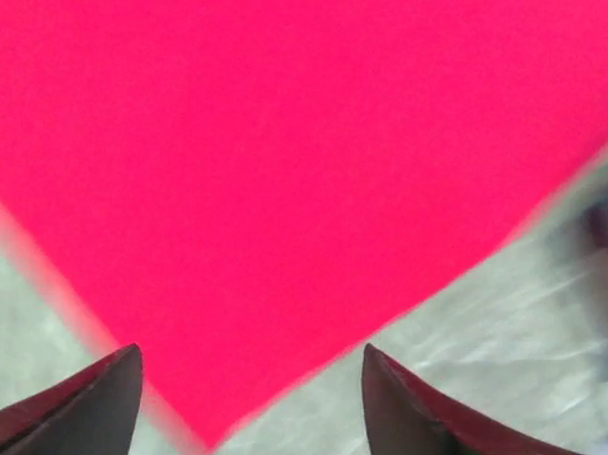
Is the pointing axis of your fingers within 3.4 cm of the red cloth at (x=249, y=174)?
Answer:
No
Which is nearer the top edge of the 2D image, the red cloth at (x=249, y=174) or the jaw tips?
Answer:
The red cloth at (x=249, y=174)
